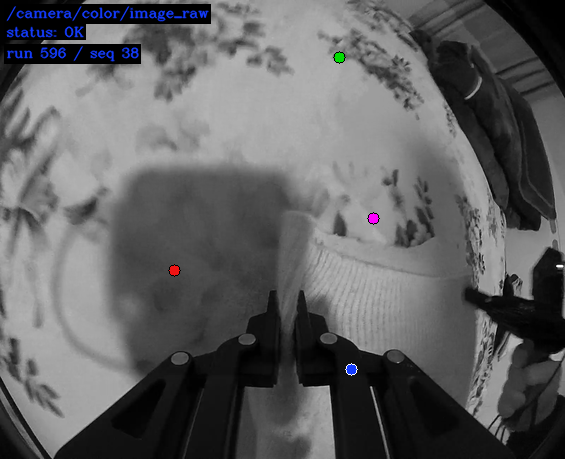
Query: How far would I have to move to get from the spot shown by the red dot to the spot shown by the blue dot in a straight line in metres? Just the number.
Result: 0.113
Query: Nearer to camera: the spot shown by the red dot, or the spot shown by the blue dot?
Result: spot shown by the blue dot
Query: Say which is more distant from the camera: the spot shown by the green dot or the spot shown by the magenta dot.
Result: spot shown by the green dot
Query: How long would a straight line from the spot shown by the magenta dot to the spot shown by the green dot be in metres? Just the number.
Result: 0.252
